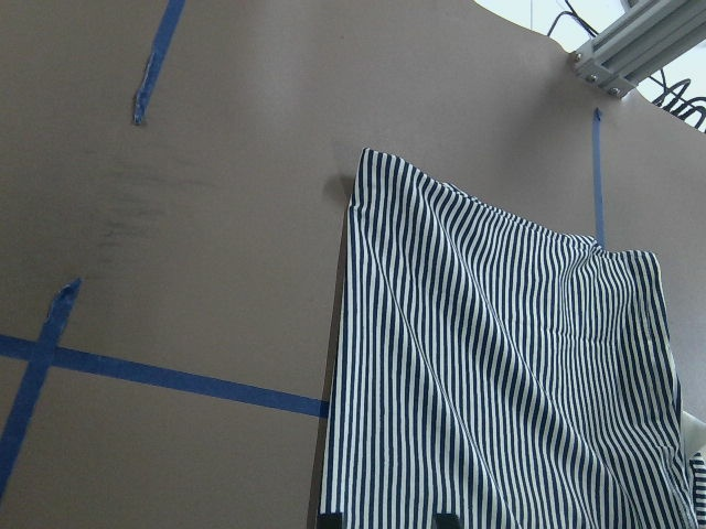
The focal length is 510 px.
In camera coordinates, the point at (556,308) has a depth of 41.5 centimeters.
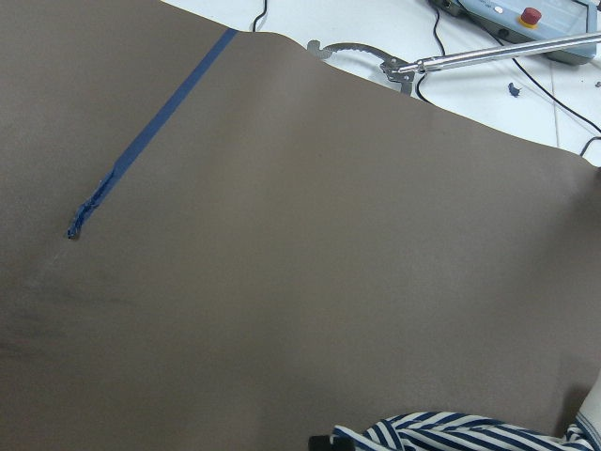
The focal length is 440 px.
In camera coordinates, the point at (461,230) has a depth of 32.5 centimeters.
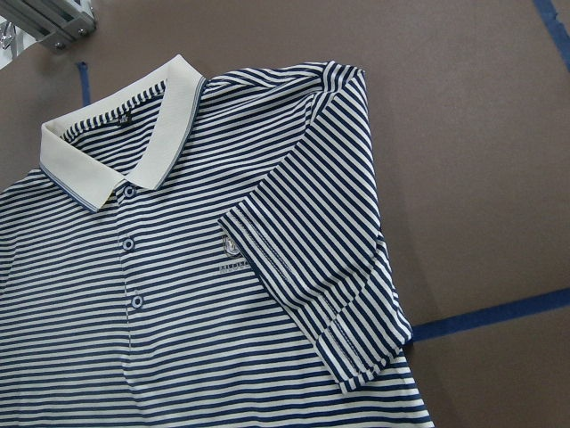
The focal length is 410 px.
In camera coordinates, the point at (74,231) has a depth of 39.3 centimeters.
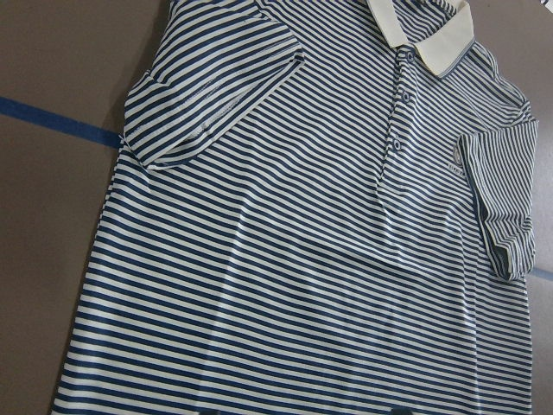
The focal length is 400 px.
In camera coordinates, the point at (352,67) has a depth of 36.9 centimeters.
